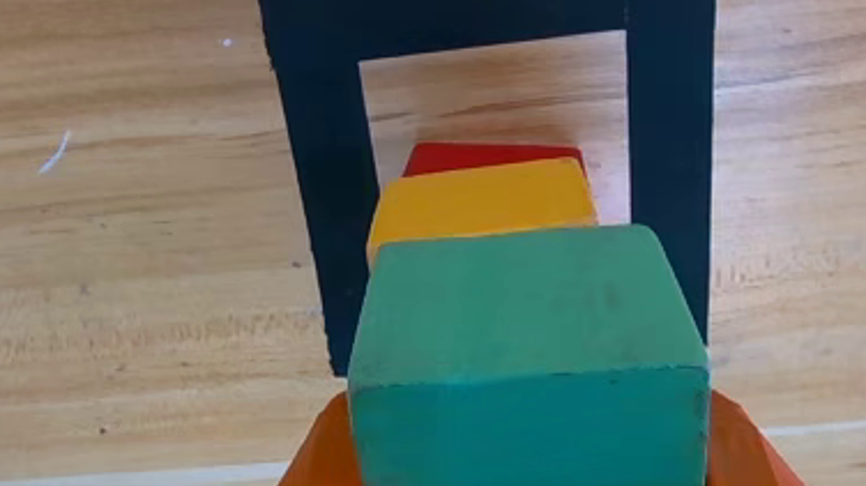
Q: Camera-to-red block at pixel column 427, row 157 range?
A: 21.6 centimetres
